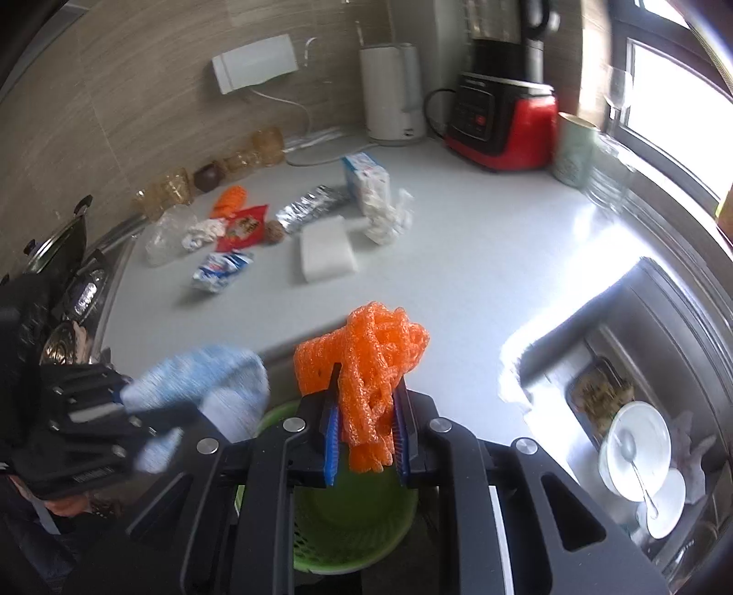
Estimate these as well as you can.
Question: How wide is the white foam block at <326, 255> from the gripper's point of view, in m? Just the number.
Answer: 0.062

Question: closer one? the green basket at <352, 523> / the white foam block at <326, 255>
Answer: white foam block

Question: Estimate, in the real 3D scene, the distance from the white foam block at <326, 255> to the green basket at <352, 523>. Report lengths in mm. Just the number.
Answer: 523

